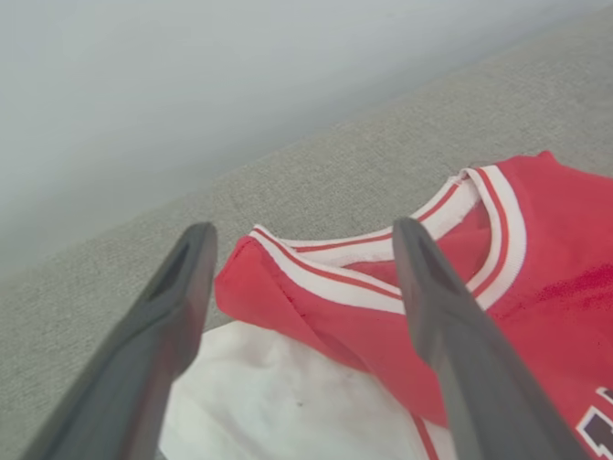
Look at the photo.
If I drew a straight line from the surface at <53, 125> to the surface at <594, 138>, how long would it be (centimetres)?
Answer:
41.1
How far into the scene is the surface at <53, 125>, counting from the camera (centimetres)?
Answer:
37.4
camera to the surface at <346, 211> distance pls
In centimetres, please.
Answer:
27.4
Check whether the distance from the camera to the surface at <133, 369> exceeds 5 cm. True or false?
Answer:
true
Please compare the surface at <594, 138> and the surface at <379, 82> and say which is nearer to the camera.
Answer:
surface at <594, 138>
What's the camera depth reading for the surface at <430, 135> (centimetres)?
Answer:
30.6
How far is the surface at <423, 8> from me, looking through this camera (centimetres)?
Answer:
43.1
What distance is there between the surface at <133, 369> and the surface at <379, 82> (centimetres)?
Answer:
46.2
